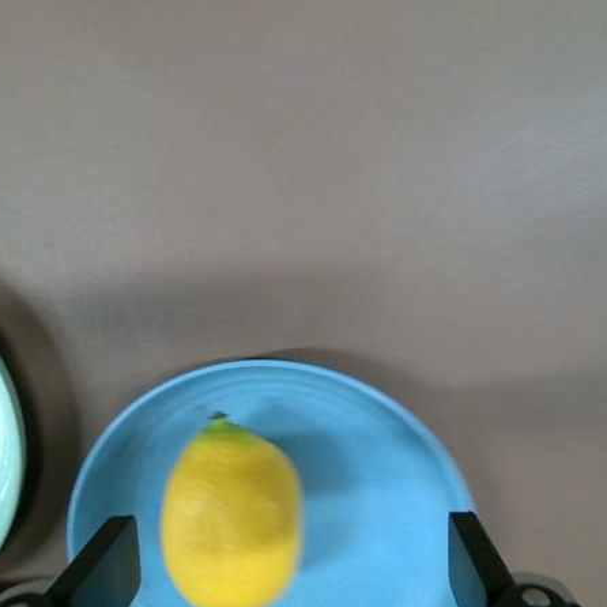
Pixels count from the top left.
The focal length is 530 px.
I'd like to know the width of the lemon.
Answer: Around 65 mm
